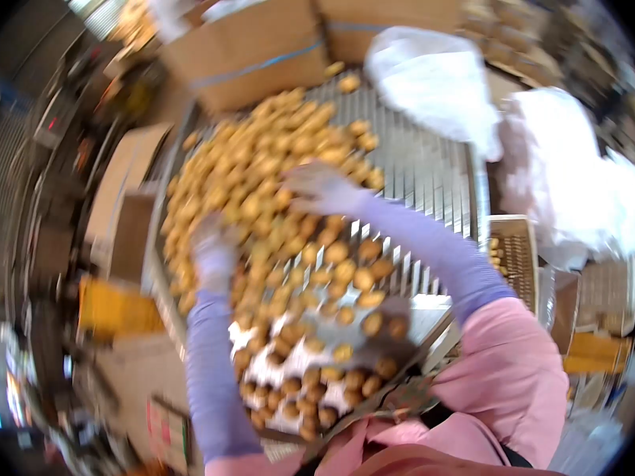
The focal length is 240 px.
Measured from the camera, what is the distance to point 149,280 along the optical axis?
2.164 feet

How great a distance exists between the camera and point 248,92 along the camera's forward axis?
690mm

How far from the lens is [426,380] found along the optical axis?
0.286 meters

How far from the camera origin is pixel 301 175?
1.562ft

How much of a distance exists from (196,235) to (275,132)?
13.59 inches

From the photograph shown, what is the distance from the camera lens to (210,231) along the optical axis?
0.467 m

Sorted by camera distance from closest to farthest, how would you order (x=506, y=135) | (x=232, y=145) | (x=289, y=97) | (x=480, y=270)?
(x=480, y=270) → (x=232, y=145) → (x=289, y=97) → (x=506, y=135)

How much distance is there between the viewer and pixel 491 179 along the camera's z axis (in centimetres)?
104.7

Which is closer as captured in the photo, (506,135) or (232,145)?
(232,145)

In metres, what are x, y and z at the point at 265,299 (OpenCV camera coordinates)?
(-0.138, 0.165, 0.624)

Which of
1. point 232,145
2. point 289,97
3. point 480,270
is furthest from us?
point 289,97

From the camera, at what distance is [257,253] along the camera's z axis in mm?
576

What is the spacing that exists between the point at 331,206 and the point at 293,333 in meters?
0.335

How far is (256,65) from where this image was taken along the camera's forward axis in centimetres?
55.1

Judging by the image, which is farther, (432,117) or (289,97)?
(289,97)

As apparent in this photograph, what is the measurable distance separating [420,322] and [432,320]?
0.031 meters

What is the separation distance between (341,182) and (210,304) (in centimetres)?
32.3

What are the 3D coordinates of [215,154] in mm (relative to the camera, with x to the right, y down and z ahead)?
(-287, -237, 616)

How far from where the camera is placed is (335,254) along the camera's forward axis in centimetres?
59.5

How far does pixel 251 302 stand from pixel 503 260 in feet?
3.564

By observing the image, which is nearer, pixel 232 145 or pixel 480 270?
pixel 480 270

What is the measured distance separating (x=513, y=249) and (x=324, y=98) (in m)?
1.010

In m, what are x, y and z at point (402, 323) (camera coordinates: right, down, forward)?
(0.215, 0.213, 0.558)
